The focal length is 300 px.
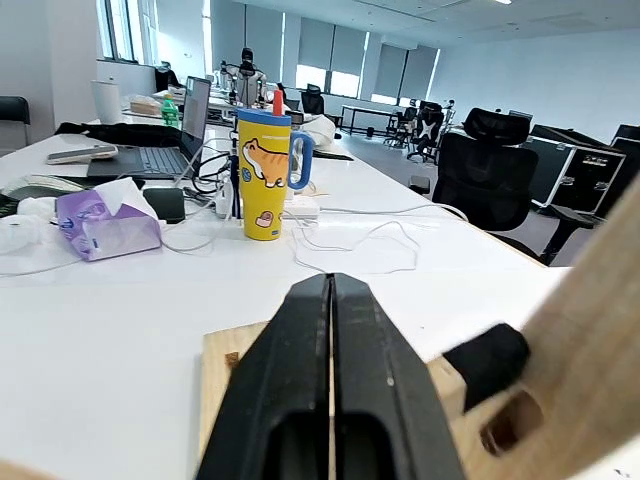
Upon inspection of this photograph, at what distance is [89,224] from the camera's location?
41.7 centimetres

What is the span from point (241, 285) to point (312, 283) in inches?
13.92

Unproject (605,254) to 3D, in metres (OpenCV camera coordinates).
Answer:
(0.100, -0.003, 0.109)

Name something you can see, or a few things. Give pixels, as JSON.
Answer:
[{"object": "board", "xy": [216, 370]}]

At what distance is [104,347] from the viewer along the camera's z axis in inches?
11.77

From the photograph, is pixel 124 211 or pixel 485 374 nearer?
pixel 485 374

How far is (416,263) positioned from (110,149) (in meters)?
0.876

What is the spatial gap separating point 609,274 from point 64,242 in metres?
0.609

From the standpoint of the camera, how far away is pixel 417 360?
0.063 metres

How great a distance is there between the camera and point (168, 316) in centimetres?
34.9

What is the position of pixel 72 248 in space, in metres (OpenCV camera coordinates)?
(-0.375, -0.020, 0.448)

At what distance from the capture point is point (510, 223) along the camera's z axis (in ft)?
5.035

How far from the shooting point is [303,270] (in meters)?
0.478

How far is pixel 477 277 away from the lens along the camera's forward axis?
0.538 m

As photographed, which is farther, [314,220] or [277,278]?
[314,220]

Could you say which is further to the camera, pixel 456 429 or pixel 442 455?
pixel 456 429

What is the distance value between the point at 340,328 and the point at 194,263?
43.4 cm

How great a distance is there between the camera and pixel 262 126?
0.460 meters
